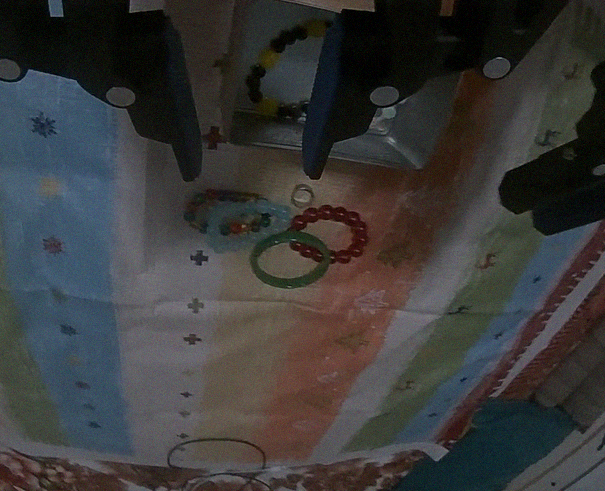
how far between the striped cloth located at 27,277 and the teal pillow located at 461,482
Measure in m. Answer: 0.941 m
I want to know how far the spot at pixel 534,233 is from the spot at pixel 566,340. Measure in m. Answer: 0.372 m
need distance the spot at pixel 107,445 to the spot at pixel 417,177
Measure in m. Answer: 0.612 m
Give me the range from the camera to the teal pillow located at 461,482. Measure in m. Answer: 0.721 m
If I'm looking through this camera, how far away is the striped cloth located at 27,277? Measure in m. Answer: 0.301 m
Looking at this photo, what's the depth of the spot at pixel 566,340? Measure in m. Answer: 0.612 m
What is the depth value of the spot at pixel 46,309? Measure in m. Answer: 0.328 m
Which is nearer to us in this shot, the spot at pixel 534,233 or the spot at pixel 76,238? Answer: the spot at pixel 76,238
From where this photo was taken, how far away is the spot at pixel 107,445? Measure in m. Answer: 0.516 m
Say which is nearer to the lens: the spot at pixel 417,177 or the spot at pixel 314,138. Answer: the spot at pixel 314,138
